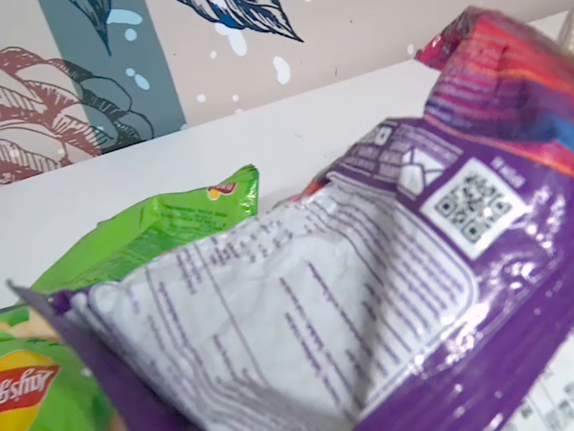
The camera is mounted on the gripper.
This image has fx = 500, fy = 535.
Prompt: I need to know if the purple packet located at [479, 308] is closer than 0.12 meters to the camera. Reply YES or NO.
Response: YES

Prompt: Depth estimate for point [3, 342], please. Answer in m.
Response: 0.244

Prompt: Does the gap between the lens and point [446, 219] exceed 0.2 meters? Reply YES or NO.
Response: NO

Prompt: am i right that point [139, 110] is further from camera than point [44, 396]
Reply YES or NO.
Response: YES

Prompt: Point [190, 108] is how far from the camera in m?
Response: 0.546

Prompt: Could you estimate how far point [495, 328] is from the camera in m?
Response: 0.078

Prompt: Give the 3D distance separating the purple packet located at [479, 308] and point [139, 110]. Answer in m.
Response: 0.494

